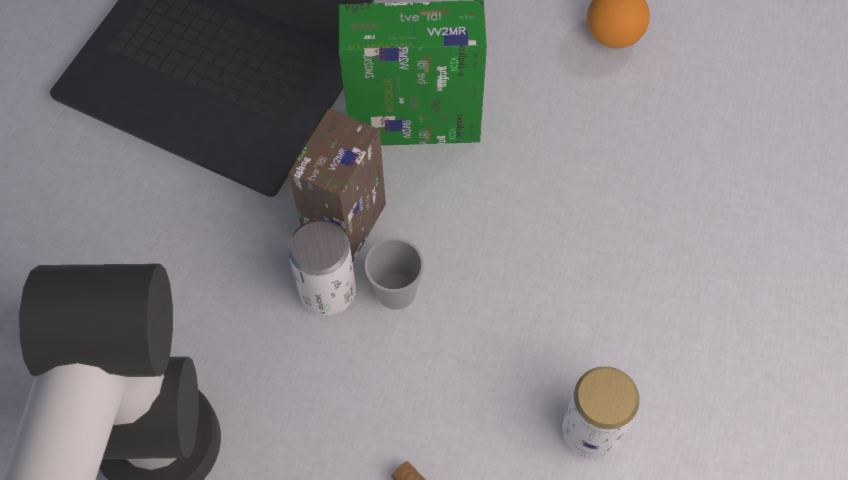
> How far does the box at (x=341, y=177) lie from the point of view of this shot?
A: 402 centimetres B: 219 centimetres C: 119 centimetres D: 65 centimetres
C
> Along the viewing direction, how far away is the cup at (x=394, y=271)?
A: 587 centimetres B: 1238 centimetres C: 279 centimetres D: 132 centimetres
D
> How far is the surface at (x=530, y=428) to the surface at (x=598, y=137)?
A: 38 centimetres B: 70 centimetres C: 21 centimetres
A
